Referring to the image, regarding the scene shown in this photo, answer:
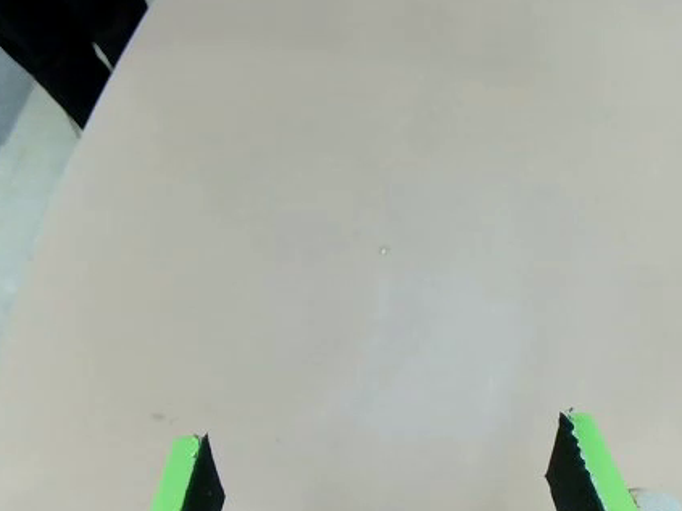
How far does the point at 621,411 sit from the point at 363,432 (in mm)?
179

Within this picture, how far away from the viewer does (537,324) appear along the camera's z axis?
38.9cm

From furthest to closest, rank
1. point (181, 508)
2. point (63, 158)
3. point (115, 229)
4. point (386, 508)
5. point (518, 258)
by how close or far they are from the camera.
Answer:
point (63, 158) > point (115, 229) > point (518, 258) > point (386, 508) > point (181, 508)

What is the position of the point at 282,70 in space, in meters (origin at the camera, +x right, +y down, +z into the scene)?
(-0.051, -0.164, 0.498)

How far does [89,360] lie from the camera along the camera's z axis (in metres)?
0.432

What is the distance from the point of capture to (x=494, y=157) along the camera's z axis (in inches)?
17.23

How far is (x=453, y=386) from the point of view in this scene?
384mm

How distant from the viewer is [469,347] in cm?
39.1

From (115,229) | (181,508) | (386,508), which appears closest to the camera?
(181,508)

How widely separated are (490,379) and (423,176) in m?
0.161

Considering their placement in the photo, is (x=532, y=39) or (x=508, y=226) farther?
(x=532, y=39)

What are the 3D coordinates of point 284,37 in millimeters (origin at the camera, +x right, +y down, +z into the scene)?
(-52, -200, 511)

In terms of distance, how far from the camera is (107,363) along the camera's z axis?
0.429m

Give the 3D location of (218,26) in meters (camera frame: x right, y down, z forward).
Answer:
(-0.118, -0.223, 0.530)

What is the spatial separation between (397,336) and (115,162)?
0.962 ft

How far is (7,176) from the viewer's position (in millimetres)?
1697

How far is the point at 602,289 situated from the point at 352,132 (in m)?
0.228

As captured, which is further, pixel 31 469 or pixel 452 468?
pixel 31 469

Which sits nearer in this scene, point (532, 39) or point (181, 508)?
point (181, 508)

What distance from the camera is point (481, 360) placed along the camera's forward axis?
0.387m

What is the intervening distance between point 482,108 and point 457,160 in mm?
53

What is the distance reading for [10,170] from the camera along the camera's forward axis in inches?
67.02

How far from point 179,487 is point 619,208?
0.395m
